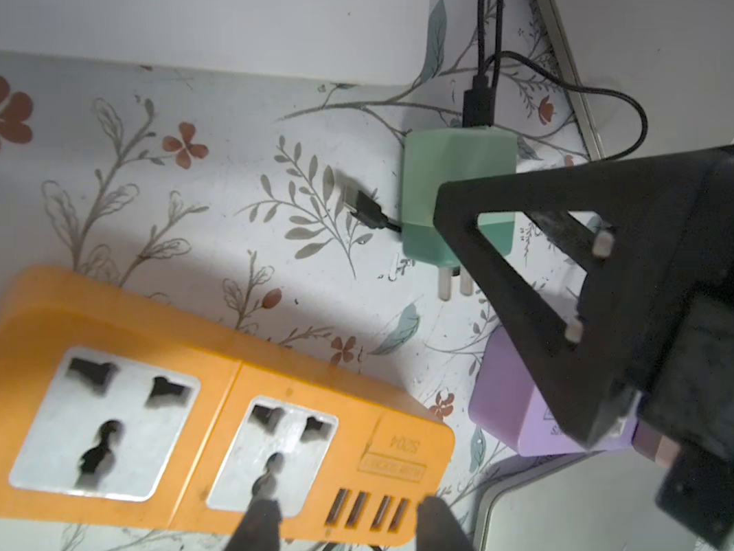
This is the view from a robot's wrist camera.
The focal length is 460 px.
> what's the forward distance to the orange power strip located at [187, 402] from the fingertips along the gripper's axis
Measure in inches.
Roughly 1.2 inches.
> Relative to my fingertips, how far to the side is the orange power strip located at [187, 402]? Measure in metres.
From here, 0.045 metres to the left.
